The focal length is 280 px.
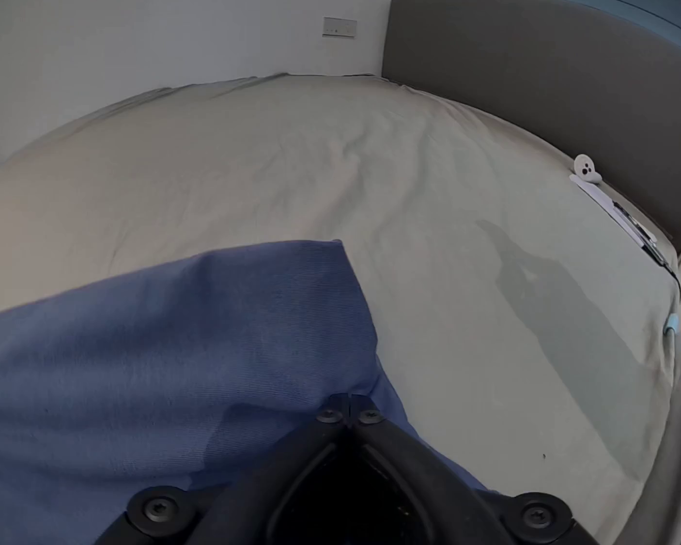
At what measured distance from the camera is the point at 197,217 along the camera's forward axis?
8.91 inches

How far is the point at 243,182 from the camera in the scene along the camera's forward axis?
0.274 m

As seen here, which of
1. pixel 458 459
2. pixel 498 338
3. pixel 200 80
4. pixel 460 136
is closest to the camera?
pixel 458 459

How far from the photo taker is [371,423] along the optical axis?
0.269ft

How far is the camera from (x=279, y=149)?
13.51 inches

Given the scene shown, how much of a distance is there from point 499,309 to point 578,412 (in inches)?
3.80

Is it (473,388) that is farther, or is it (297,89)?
(297,89)

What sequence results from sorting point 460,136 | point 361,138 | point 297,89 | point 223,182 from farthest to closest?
point 297,89
point 460,136
point 361,138
point 223,182

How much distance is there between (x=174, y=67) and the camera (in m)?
0.820

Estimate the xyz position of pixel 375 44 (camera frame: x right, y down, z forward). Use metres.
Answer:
(0.163, -1.181, 1.106)

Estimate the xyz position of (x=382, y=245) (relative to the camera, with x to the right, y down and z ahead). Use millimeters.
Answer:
(33, -22, 217)

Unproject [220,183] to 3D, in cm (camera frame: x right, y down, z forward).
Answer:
(-12.9, -9.5, 27.1)

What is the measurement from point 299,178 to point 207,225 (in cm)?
11.3

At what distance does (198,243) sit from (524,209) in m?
0.363

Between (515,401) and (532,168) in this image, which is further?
(532,168)

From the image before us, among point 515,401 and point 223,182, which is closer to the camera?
point 515,401

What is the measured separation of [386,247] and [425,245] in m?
0.035

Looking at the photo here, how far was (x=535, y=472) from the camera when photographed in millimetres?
98

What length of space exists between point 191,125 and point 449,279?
1.757 feet

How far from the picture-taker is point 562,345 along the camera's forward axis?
0.514 feet

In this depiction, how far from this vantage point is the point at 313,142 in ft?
1.204

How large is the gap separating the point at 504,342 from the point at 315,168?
0.863ft

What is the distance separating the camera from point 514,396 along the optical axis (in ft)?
0.434
